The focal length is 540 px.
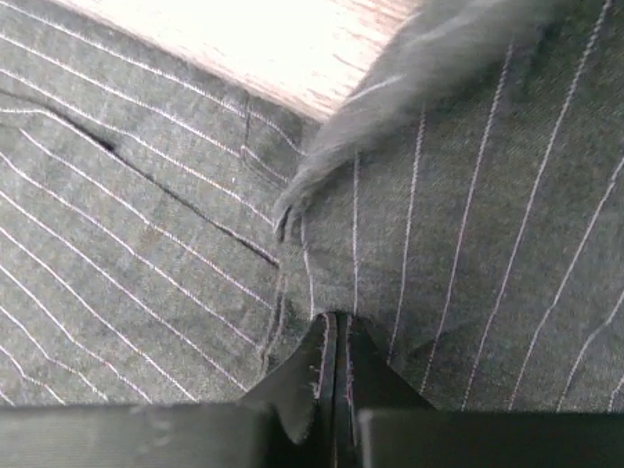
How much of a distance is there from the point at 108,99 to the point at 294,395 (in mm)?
148

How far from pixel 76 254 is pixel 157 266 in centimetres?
3.3

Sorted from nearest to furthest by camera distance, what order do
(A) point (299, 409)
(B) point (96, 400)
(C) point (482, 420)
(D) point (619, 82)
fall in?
1. (C) point (482, 420)
2. (A) point (299, 409)
3. (D) point (619, 82)
4. (B) point (96, 400)

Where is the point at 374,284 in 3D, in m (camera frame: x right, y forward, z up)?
(0.016, 0.140, -0.013)

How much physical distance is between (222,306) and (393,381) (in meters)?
0.084

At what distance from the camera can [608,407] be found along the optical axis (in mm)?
127

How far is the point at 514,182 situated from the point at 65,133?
15.6 cm

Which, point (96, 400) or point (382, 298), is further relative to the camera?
point (96, 400)

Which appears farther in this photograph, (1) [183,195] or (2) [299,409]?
(1) [183,195]

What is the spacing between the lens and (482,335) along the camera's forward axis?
138 mm

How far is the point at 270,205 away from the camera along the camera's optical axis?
0.545ft

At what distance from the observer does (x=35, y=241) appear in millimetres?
198

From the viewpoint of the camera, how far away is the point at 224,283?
17.0 cm

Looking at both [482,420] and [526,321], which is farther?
[526,321]

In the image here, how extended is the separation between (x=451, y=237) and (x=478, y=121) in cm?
2.9

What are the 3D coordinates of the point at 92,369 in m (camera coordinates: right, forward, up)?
(-0.072, 0.179, -0.044)

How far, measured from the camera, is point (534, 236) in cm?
12.9

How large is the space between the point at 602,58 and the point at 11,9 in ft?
0.715

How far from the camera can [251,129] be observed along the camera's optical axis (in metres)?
0.175

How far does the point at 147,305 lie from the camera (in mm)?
176

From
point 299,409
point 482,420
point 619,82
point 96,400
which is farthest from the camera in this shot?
point 96,400

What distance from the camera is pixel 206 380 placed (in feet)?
0.538

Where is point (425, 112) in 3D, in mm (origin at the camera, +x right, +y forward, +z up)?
(28, 134, 30)
